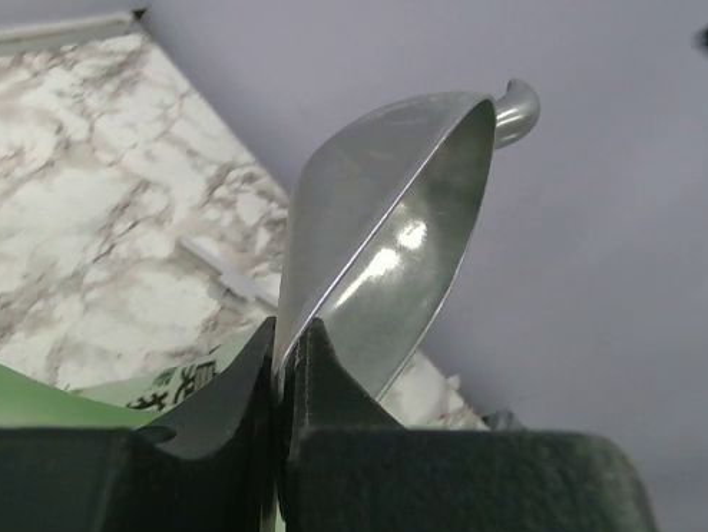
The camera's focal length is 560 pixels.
Prompt: Does the spot at pixel 225,159 lie beyond 200 centimetres of the camera? Reply YES or NO.
Response: NO

Prompt: From the camera's point of view, which is nearer: the spot at pixel 477,146 or the spot at pixel 341,395?
Response: spot at pixel 341,395

Prompt: Tell me the distance from the viewpoint to the spot at pixel 65,58. (Unit: centimetres) Digits only.
Response: 60.0

Prompt: Could you check which is nearer to the camera, the spot at pixel 310,69 or the spot at pixel 93,109?
Response: spot at pixel 93,109

Prompt: depth of the spot at pixel 341,324
(Unit: centimetres) Digits only.
Response: 17.4

Prompt: Compute the norm of the vector from the spot at pixel 341,324 to the spot at pixel 341,395. (Unit: centimetres) Digits only.
Response: 8.3

